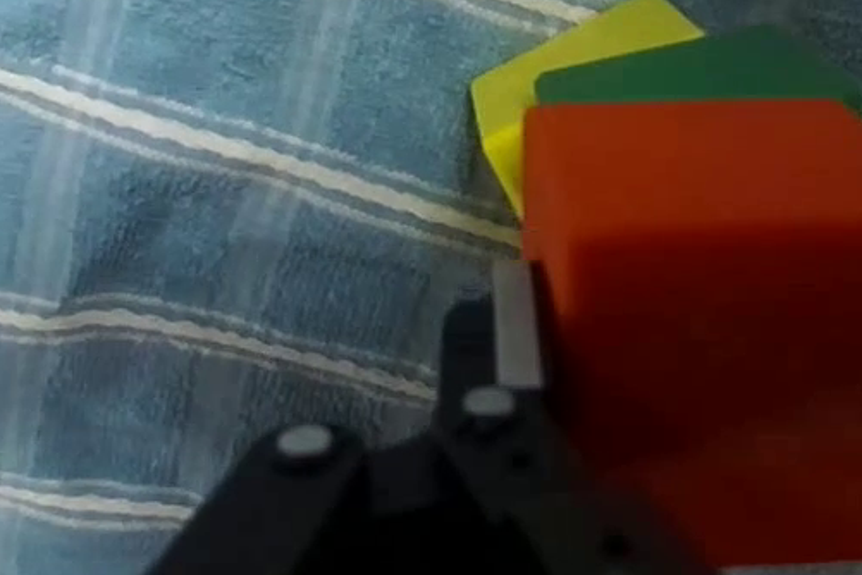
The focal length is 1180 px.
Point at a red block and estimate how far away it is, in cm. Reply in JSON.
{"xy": [764, 348], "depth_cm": 14.2}
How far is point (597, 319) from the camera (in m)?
0.14
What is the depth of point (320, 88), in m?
0.28
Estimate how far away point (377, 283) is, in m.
0.30
